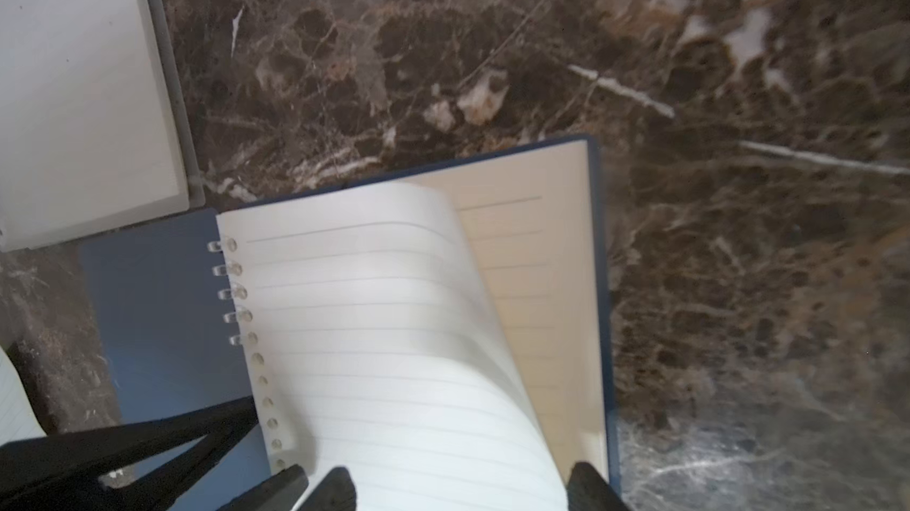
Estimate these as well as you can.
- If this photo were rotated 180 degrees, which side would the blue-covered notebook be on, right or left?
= right
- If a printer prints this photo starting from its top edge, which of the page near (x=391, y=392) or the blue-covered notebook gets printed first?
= the blue-covered notebook
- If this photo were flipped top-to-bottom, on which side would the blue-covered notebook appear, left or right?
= left
